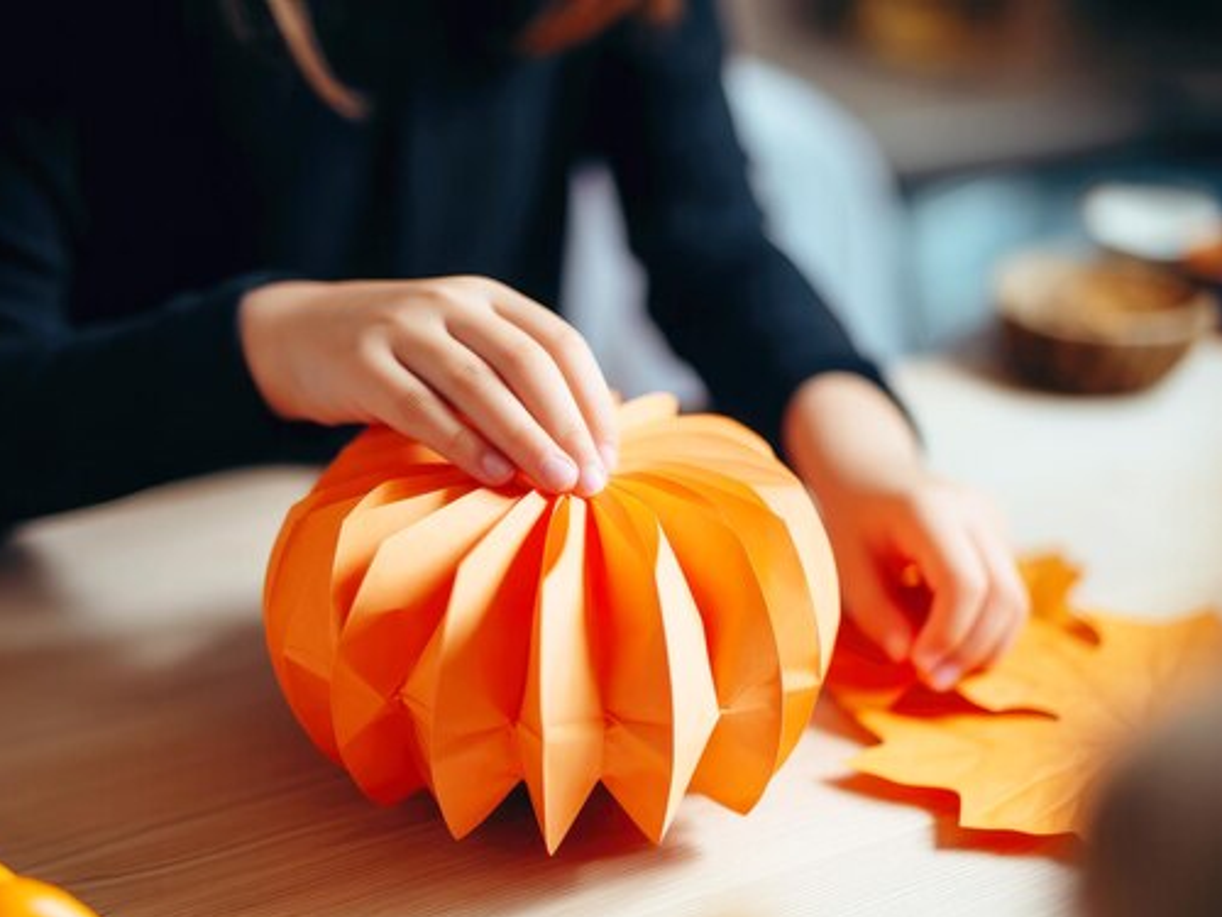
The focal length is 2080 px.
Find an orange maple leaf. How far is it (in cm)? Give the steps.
Pixel: (1044, 722)
Edge pixels: (863, 771), (1220, 634)
Size in the image = sqrt((1220 - 863)^2 + (771 - 634)^2) = 382 px
True size: about 14.6 cm
Depth = focal length * true size / size in the image = 2080 * 14.6 / 382 = 79.5 cm
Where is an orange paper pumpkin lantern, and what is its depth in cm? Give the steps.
Pixel: (558, 622)
Edge pixels: (270, 637), (837, 612)
Size in the image = sqrt((837 - 270)^2 + (637 - 612)^2) = 568 px
True size: about 19.7 cm
Depth = focal length * true size / size in the image = 2080 * 19.7 / 568 = 72.1 cm
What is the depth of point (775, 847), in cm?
74.7
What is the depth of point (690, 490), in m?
0.746
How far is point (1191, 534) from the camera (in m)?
0.942
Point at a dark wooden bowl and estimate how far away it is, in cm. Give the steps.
Pixel: (1096, 321)
Edge pixels: (1000, 314), (1208, 328)
Size in the image = sqrt((1208 - 1000)^2 + (328 - 314)^2) = 208 px
True size: about 11.3 cm
Depth = focal length * true size / size in the image = 2080 * 11.3 / 208 = 113.0 cm
